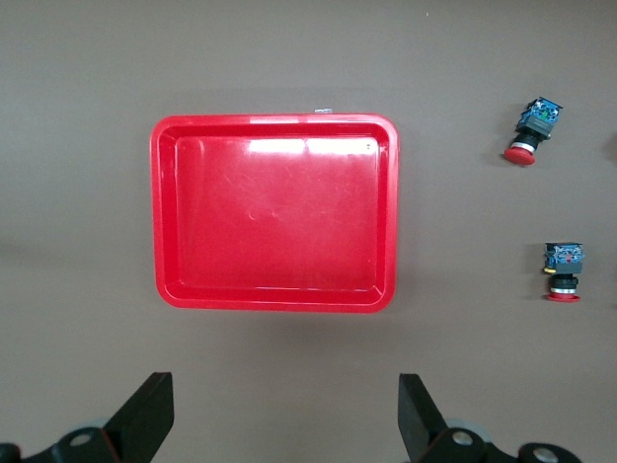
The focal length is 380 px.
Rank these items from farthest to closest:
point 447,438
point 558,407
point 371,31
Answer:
point 558,407 > point 371,31 > point 447,438

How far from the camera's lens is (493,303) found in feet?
1.753

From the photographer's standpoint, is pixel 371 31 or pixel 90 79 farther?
pixel 90 79

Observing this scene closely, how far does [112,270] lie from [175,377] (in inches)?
7.59

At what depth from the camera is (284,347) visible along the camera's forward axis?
0.570 m

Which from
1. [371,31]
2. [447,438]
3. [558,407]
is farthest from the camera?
[558,407]

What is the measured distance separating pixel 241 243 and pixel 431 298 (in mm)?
284

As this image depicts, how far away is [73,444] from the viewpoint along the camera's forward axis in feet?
0.329

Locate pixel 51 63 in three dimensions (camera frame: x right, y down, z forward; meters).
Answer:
(-0.366, -0.240, 0.548)

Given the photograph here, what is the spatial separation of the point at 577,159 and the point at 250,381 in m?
0.557

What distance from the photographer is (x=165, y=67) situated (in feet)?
1.750

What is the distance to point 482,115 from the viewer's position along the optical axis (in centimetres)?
50.4

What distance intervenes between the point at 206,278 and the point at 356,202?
0.245 metres

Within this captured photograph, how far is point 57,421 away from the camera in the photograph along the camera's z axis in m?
0.622

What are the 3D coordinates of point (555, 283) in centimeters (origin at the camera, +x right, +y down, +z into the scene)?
(33.4, 7.1, 51.0)

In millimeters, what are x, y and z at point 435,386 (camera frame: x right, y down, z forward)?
(188, 229, 557)

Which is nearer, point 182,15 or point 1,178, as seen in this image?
point 182,15

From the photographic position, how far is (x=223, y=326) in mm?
574

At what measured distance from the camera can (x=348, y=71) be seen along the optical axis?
512 millimetres

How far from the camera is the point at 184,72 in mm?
532

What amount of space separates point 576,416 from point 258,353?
473 mm

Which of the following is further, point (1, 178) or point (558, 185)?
point (1, 178)
